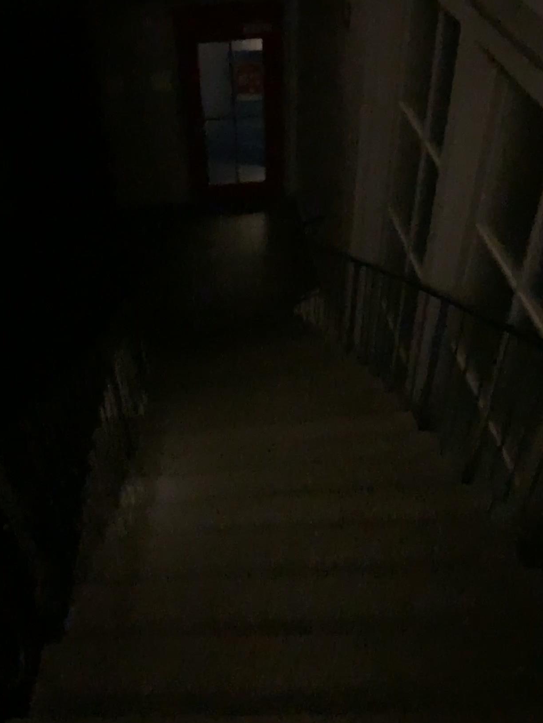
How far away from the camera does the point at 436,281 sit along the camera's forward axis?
422cm

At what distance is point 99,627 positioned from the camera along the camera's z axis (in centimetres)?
225

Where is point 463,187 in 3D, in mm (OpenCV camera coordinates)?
(1034, -939, 3903)

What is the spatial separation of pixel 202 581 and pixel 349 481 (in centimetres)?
109

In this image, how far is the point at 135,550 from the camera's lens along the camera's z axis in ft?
9.04

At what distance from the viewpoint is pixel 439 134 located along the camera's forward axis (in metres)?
4.42

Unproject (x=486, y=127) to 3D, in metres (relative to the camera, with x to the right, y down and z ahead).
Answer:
(1.09, -1.19, 3.67)

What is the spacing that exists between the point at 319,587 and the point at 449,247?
91.1 inches

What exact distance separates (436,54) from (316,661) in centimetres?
359

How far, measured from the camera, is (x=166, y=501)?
3251 mm

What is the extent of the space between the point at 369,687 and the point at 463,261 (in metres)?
2.63

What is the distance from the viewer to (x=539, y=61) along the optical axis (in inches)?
107

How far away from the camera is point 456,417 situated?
11.2 ft

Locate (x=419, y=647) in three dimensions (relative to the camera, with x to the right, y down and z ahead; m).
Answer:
(0.44, 0.86, 2.14)

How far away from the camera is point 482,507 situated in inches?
117

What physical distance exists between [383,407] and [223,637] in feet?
8.07

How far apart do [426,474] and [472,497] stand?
1.11 ft

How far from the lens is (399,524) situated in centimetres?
291
